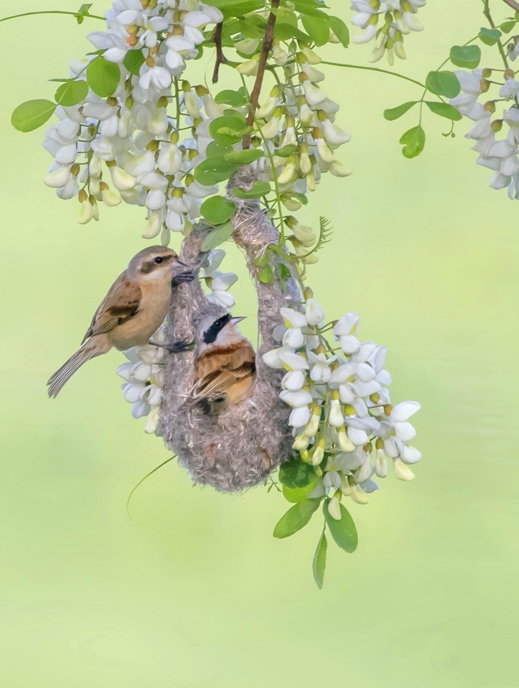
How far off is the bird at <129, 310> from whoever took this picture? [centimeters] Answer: 74.3
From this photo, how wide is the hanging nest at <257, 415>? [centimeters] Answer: 6.8
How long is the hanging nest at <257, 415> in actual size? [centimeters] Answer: 18.9
